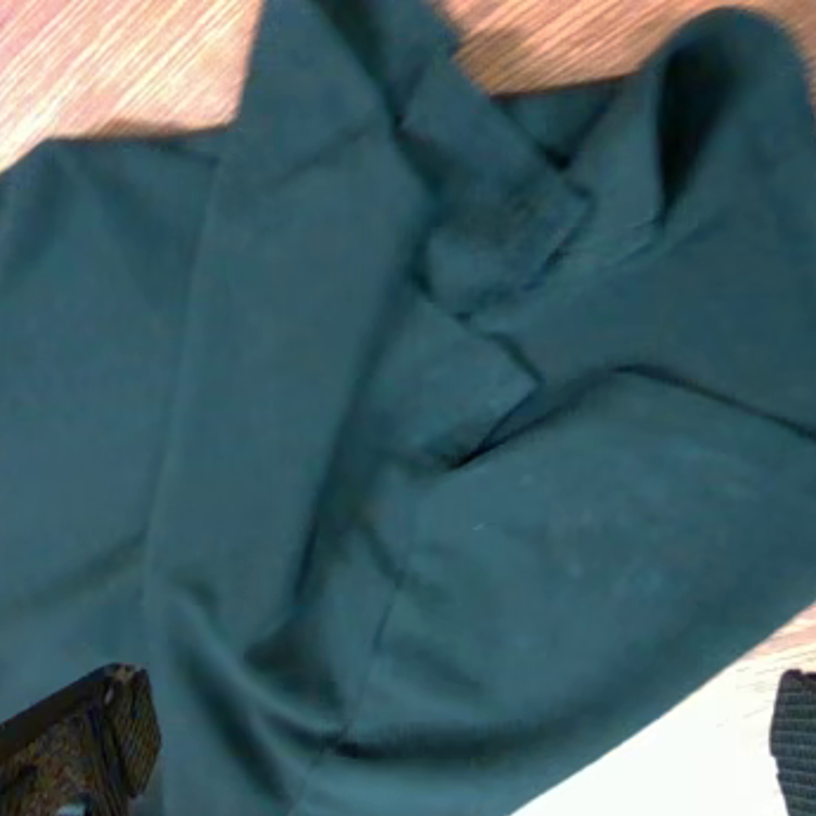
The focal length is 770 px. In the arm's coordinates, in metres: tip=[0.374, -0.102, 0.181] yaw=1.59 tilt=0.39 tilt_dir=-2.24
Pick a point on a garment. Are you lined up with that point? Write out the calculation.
Garment: pixel (367, 410)
Where the gripper would land: (628, 430)
Error right in the image ≈ -0.102 m
Error up in the image ≈ 0.001 m
Image right, in the arm's axes = (cos(yaw), sin(yaw)) = (cos(1.59), sin(1.59)) = (-0.019, 1.000)
Image up, in the arm's axes = (-sin(yaw), cos(yaw)) = (-1.000, -0.019)
Move = error right * image right + error up * image up = -0.102 * (-0.019, 1.000) + 0.001 * (-1.000, -0.019) = (0.001, -0.102) m
New position = tip + move = (0.374, -0.102) + (0.001, -0.102) = (0.375, -0.204) m
Length of the move = sqrt(0.001^2 + (-0.102)^2) = 0.102 m
Lined up (within 0.02 m)? 0.102 >= 0.02, so no
